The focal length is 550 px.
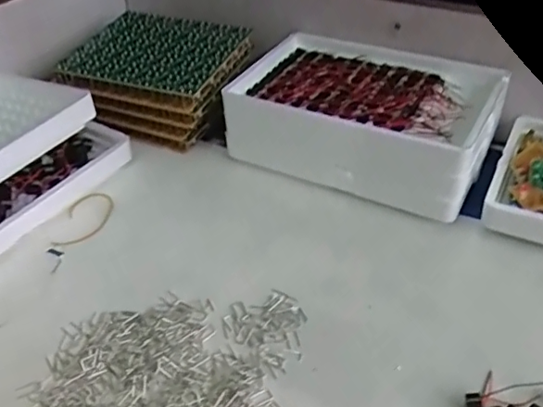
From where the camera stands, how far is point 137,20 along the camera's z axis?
66.0 cm

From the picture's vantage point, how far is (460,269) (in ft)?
1.467

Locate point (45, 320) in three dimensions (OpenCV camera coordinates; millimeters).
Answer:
(-171, 88, 418)

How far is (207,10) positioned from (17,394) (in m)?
0.489

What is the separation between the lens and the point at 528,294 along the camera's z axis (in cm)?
42.8

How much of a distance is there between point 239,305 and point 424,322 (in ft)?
0.461

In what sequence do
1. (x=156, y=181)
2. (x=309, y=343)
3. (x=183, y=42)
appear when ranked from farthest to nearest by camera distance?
1. (x=183, y=42)
2. (x=156, y=181)
3. (x=309, y=343)

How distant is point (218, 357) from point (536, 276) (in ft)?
0.855

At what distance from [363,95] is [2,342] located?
1.226 ft

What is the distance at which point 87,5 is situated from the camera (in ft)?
2.409

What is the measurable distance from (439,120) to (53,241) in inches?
13.94

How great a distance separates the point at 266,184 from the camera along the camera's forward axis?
535 mm

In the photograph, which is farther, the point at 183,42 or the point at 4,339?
the point at 183,42

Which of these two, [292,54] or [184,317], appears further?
[292,54]

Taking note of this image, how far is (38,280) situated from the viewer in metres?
0.450

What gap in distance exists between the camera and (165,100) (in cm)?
55.4

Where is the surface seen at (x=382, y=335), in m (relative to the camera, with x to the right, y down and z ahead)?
(0.080, 0.095, 0.400)

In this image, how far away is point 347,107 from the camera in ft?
1.681

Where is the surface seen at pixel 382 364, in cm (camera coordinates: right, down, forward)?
(7.7, 11.2, 38.3)

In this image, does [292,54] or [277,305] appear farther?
[292,54]

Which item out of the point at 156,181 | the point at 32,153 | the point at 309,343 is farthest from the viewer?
the point at 156,181

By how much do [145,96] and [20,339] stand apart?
266 mm

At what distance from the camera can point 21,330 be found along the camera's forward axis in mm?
410
